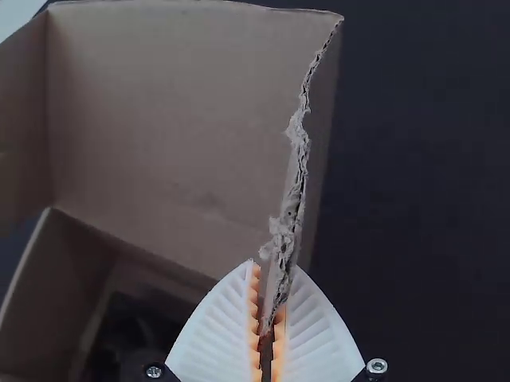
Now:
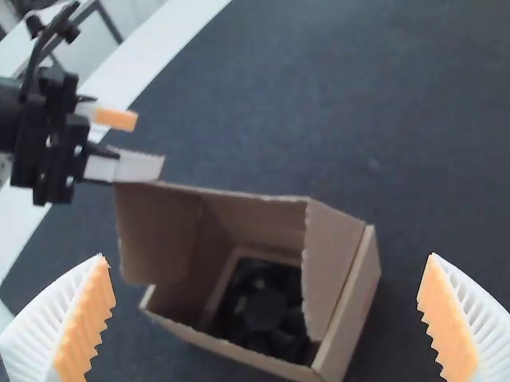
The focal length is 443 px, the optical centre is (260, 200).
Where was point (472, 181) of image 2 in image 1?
[425, 203]
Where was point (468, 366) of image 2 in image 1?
on the gripper
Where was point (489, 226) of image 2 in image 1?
[448, 283]
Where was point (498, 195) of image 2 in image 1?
[465, 228]
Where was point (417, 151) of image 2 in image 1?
[335, 147]
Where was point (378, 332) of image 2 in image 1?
out of view
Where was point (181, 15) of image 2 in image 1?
out of view
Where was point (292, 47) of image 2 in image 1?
out of view
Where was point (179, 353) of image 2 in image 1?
out of view
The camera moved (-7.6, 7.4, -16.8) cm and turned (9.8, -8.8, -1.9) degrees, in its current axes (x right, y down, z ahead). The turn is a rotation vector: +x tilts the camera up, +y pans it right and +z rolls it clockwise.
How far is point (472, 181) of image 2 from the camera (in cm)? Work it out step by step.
In image 1: (425, 203)
Lens distortion: too large to triangulate
Depth by eye ≈ 43.1 cm
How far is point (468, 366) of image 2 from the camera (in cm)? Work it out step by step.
In image 1: it moves with the camera, so can't triangulate
Depth by eye ≈ 8.7 cm
